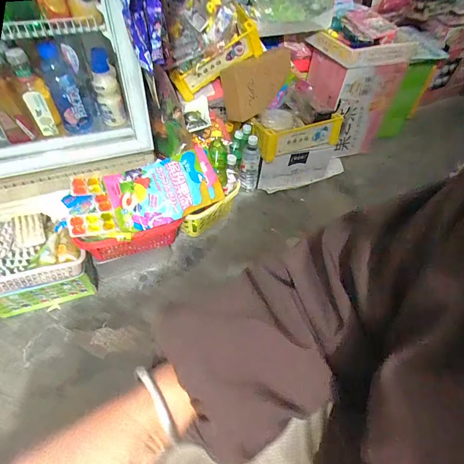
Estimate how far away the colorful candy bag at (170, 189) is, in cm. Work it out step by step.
Endpoints: (112, 208), (216, 174)
Physical span ≈ 28.1 cm
Span in the image = sqrt((216 - 112)^2 + (208 - 174)^2) = 109 px
Focal length ≈ 320 px
Depth = focal length * physical span / span in the image = 320 * 28.1 / 109 = 82.5 cm
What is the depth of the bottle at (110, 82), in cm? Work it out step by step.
Endpoints: (96, 47), (117, 128)
Physical span ≈ 21.2 cm
Span in the image = sqrt((117 - 96)^2 + (128 - 47)^2) = 84 px
Depth = focal length * physical span / span in the image = 320 * 21.2 / 84 = 80.8 cm
